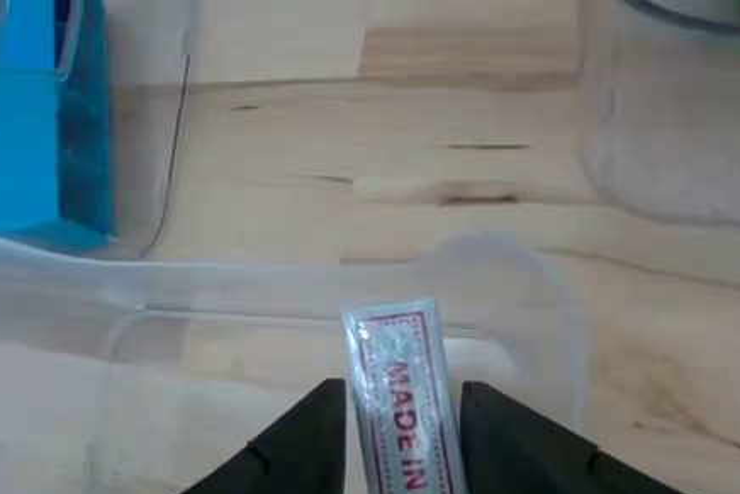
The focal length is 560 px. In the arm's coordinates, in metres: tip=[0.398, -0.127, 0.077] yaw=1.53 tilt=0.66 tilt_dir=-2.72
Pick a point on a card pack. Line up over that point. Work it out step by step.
Card pack: pixel (403, 445)
Where the gripper would land: (405, 401)
Gap right in the image ≈ 0.001 m
Gap up in the image ≈ -0.008 m
Image right, in the arm's axes = (cos(yaw), sin(yaw)) = (cos(1.53), sin(1.53)) = (0.041, 0.999)
Image up, in the arm's axes = (-sin(yaw), cos(yaw)) = (-0.999, 0.041)
Move = gap right × image right + gap up × image up = 0.001 × (0.041, 0.999) + (-0.008) × (-0.999, 0.041) = (0.008, 0.001) m
New position = tip + move = (0.398, -0.127) + (0.008, 0.001) = (0.406, -0.126) m
Length of the move = √(0.008² + 0.001²) = 0.008 m
Lined up before the move (within 0.02 m)? 0.008 < 0.02, so yes
